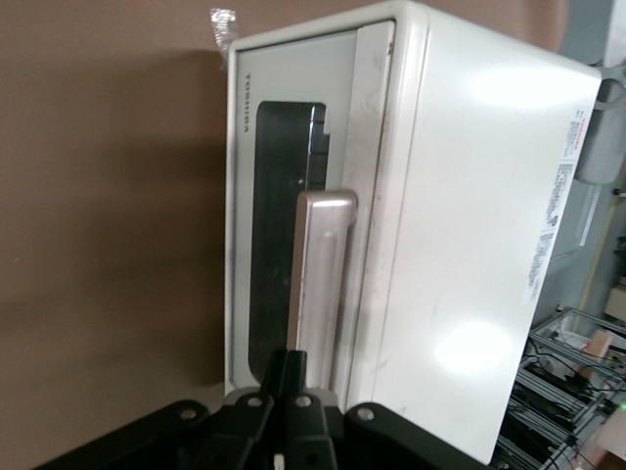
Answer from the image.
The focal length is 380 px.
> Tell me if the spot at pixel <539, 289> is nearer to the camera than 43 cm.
yes
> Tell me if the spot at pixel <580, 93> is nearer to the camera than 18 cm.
no
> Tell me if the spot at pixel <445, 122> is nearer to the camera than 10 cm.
no
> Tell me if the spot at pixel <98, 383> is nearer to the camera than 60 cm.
yes
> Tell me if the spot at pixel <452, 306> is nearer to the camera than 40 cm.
yes
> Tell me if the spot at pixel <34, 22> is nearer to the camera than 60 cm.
yes
